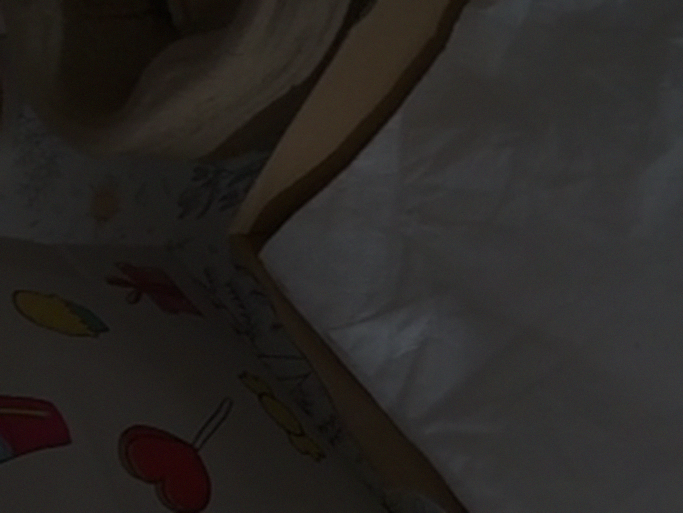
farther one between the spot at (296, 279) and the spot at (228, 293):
The spot at (228, 293).
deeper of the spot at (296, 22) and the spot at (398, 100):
The spot at (398, 100).
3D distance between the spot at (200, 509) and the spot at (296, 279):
7.0 centimetres.
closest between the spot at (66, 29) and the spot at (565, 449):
The spot at (565, 449).
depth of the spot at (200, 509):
23.5 centimetres.
